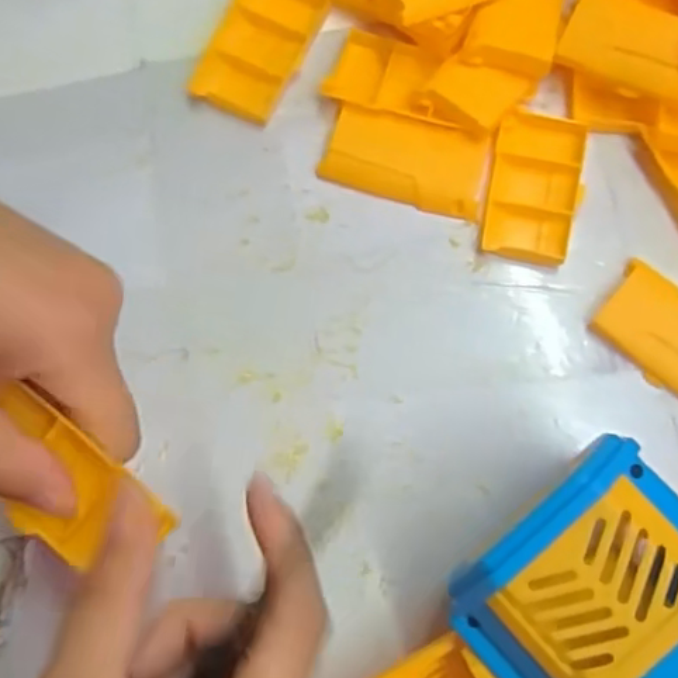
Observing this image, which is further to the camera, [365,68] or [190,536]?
[365,68]

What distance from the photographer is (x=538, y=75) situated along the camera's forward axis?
1.056 feet

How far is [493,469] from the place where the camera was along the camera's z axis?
297mm

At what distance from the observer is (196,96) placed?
0.339 metres

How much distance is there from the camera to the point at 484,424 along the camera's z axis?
0.988ft

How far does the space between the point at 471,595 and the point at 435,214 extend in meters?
0.160

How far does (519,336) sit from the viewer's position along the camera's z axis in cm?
30.8

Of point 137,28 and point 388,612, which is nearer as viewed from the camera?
point 388,612

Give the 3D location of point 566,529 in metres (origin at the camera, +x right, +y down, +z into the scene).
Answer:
(0.064, 0.053, 0.215)

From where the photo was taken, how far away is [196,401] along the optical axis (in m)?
0.311

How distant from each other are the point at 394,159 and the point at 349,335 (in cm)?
7.5

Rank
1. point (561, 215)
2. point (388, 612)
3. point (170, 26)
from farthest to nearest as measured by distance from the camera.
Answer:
point (170, 26) > point (561, 215) > point (388, 612)

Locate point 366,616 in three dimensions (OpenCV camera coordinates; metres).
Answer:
(0.010, 0.101, 0.284)

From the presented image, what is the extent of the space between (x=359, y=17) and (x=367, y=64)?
24 mm

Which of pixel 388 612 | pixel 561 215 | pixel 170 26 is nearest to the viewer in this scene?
pixel 388 612

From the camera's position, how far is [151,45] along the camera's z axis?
35.1cm

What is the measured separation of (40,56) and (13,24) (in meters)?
0.022

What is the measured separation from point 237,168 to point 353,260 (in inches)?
2.47

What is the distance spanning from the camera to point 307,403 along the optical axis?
309mm

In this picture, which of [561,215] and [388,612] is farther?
[561,215]

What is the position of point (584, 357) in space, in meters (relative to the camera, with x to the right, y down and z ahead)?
(0.097, 0.007, 0.304)

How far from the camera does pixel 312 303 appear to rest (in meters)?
0.316

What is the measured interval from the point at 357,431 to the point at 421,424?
0.081ft
